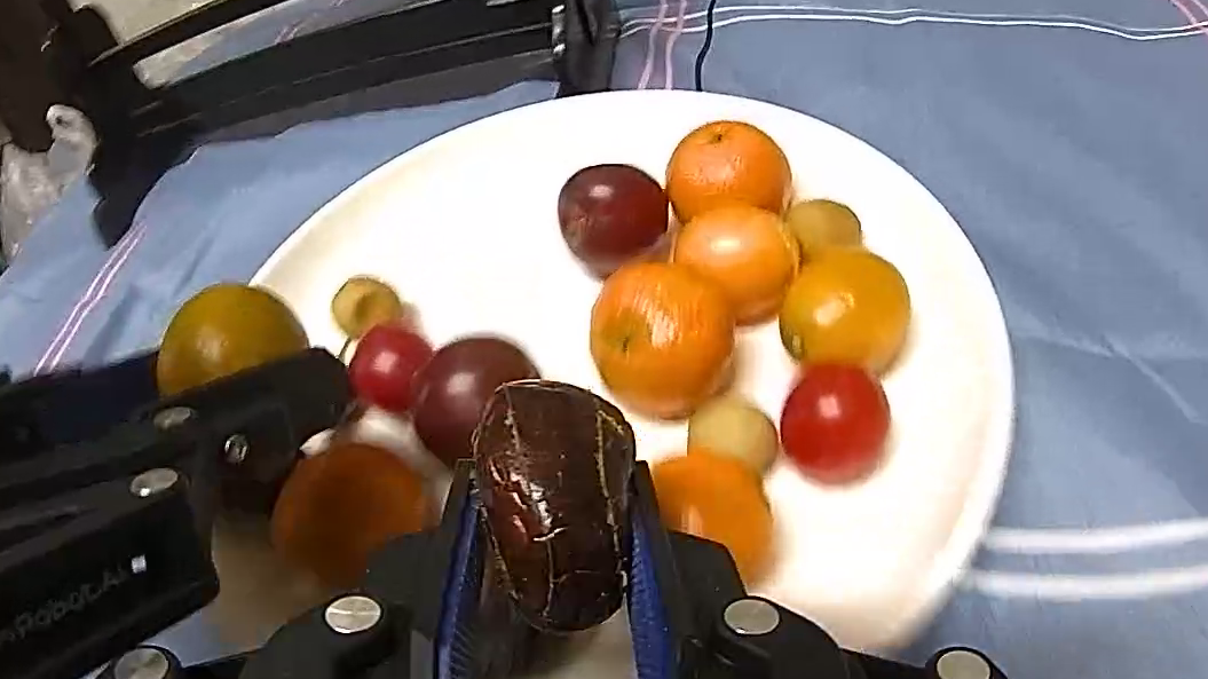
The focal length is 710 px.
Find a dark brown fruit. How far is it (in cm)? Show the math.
Location: (552, 452)
Edge pixels: (540, 628), (559, 384)
Span in pixels = √((559 − 540)² + (628 − 384)²) = 245 px
Physical span ≈ 4.1 cm
Depth = focal length × physical span ÷ span in pixels = 710 × 4.1 ÷ 245 = 11.9 cm
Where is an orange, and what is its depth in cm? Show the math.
Location: (661, 328)
Edge pixels: (662, 262), (662, 417)
Span in pixels = 417 − 262 = 155 px
Physical span ≈ 4.3 cm
Depth = focal length × physical span ÷ span in pixels = 710 × 4.3 ÷ 155 = 19.7 cm
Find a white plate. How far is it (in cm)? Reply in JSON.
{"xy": [457, 220], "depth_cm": 28.9}
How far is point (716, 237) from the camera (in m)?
0.21
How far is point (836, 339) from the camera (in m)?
0.18
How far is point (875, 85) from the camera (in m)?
0.30
